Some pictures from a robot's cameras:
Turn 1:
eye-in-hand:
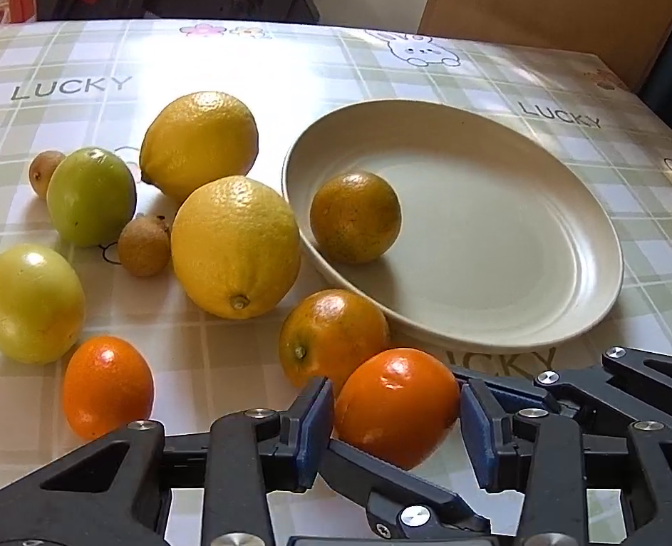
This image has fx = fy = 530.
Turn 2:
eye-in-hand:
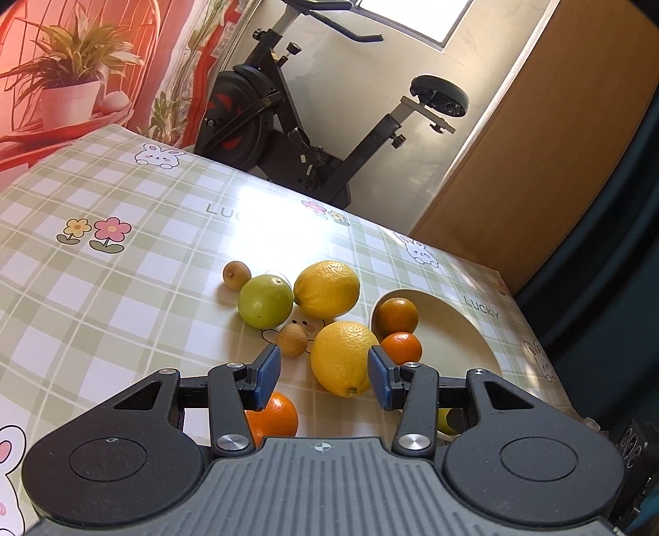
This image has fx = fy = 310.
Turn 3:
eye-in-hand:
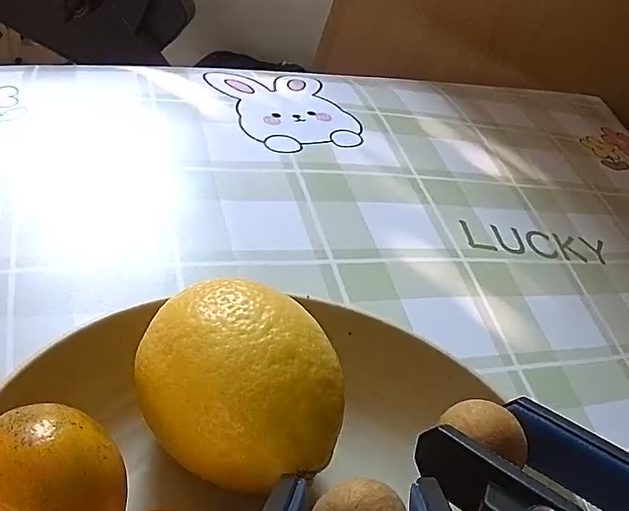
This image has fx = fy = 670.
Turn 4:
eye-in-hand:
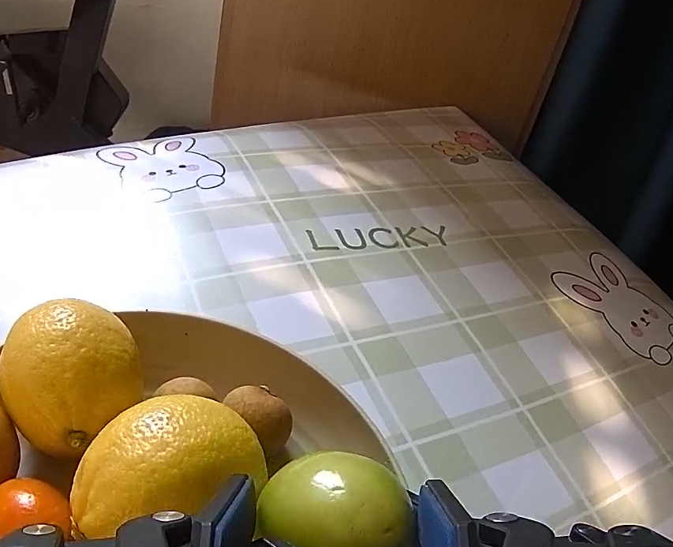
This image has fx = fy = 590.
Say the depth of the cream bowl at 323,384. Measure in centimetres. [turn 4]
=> Around 22.2 cm.
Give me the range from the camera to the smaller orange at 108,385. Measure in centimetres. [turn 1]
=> I'd estimate 16.3 cm.
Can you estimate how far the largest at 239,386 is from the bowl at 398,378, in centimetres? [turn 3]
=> roughly 7.5 cm
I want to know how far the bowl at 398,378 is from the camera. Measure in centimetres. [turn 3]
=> 21.6 cm or so.
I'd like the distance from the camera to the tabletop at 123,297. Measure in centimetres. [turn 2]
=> Maybe 20.2 cm.
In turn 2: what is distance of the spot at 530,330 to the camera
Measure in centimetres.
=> About 50.5 cm.
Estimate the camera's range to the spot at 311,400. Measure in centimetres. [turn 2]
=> It's about 22.1 cm away.
